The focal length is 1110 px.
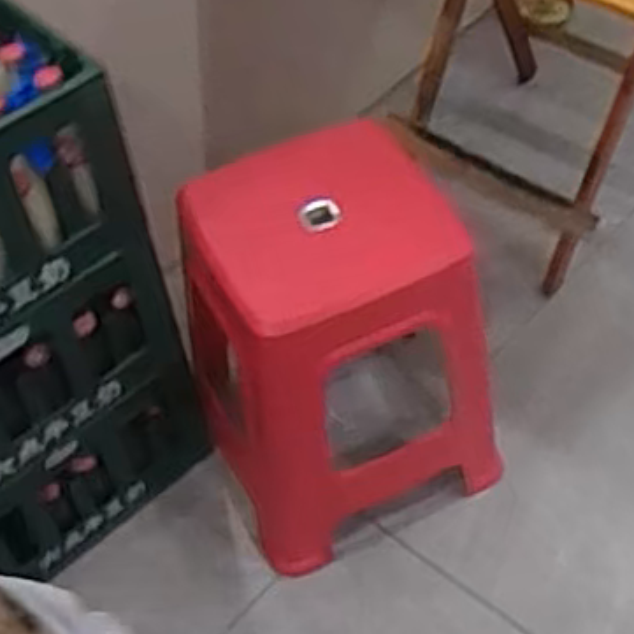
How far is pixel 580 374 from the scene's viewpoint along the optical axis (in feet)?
5.488

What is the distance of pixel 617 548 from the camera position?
4.928 ft

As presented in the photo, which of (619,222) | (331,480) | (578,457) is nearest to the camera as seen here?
(331,480)

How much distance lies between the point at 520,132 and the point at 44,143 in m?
1.193

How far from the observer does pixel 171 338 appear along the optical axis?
4.837 ft

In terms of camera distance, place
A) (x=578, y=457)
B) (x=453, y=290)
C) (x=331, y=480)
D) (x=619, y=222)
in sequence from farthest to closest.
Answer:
(x=619, y=222) > (x=578, y=457) > (x=331, y=480) > (x=453, y=290)

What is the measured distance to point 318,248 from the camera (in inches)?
52.01

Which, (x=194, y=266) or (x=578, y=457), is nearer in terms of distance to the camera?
(x=194, y=266)

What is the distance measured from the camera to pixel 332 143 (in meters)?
1.340

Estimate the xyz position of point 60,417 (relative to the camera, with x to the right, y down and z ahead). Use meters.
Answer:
(-0.313, 0.122, 1.359)

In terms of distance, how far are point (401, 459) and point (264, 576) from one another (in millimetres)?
256

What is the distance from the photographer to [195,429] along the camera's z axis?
1771mm

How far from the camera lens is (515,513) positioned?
5.081 ft

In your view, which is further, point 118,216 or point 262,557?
point 262,557

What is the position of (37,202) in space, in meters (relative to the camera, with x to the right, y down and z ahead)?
(-0.299, -0.122, 1.197)

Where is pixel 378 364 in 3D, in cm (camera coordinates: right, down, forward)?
(9.4, 7.3, 169.6)

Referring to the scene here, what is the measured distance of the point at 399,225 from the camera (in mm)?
1310

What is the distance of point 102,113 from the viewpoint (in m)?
1.196

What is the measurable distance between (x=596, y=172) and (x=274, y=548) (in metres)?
0.725

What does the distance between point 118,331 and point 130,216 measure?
0.543 ft

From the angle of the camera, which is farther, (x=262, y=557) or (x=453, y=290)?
(x=262, y=557)

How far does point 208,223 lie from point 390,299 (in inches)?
9.10

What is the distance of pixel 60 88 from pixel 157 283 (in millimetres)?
334
